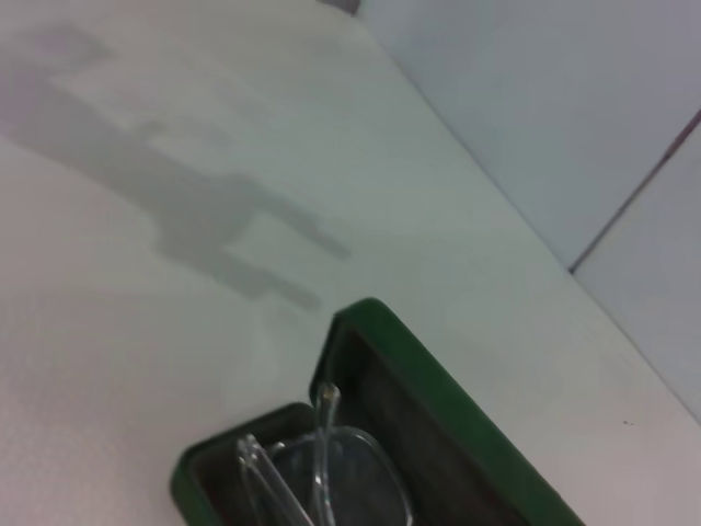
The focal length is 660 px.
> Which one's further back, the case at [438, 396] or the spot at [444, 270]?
The spot at [444, 270]
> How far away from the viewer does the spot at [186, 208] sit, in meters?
Around 0.376 m
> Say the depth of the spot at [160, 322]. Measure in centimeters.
Around 30.6 cm
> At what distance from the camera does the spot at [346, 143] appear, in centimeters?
Around 52.7 cm
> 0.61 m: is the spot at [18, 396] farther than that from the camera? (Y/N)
N
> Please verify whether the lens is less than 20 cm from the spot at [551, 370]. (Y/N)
N
